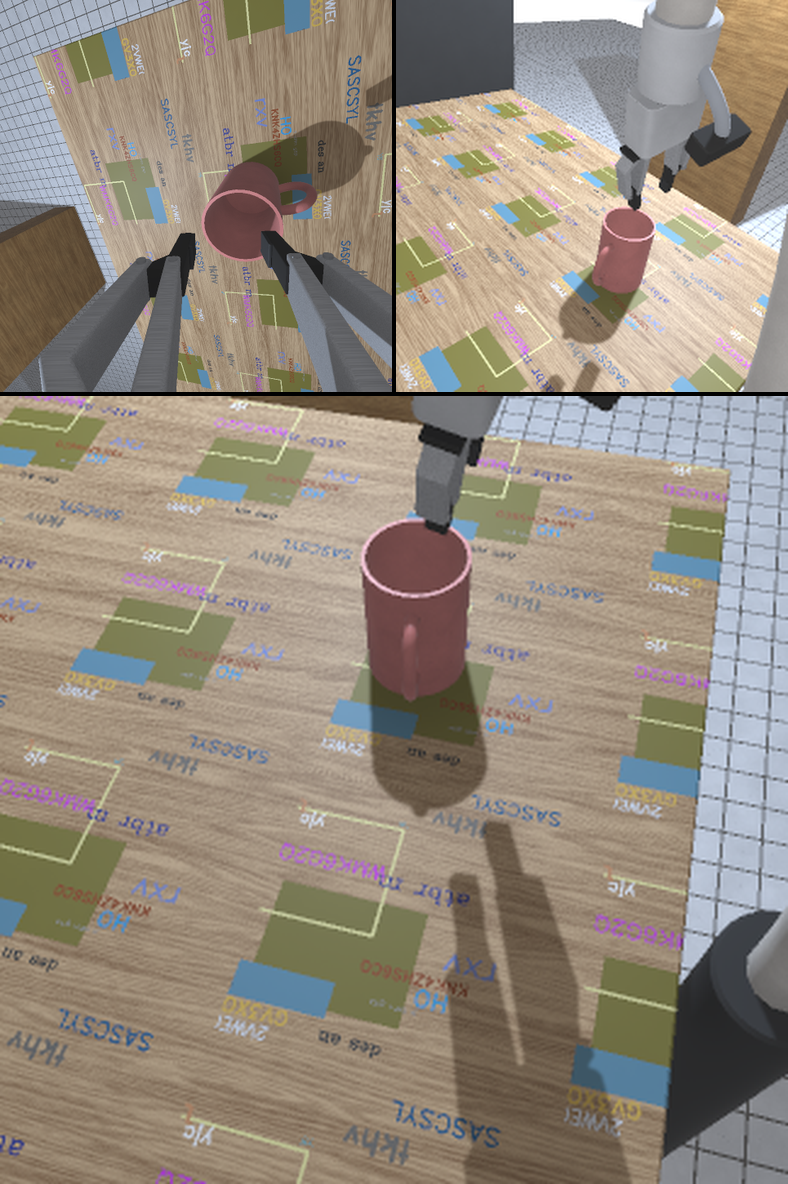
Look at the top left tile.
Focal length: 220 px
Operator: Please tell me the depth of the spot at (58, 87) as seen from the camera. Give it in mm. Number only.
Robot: 336
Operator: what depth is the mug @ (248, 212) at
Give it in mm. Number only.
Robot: 310
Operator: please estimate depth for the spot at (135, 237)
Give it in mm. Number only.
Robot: 402
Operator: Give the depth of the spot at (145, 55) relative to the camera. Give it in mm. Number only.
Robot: 280
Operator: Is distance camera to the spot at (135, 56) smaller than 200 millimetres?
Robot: No
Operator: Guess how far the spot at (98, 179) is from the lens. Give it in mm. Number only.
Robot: 379
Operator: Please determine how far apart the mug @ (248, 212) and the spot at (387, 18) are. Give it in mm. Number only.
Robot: 249
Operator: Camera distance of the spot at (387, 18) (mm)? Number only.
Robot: 195
